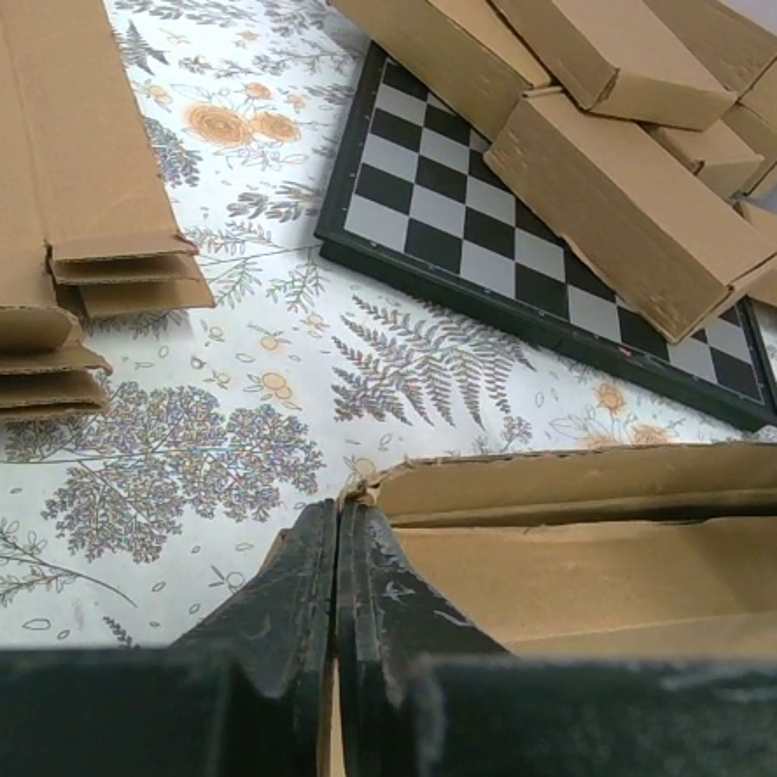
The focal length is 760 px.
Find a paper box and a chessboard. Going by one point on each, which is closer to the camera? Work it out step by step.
Paper box: pixel (450, 39), depth ≈ 51.5 cm
Chessboard: pixel (429, 228), depth ≈ 44.6 cm
Compare the depths: 44.6 < 51.5
Answer: chessboard
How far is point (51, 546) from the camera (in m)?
0.274
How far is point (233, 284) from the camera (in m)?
0.387
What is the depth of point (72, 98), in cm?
38.7
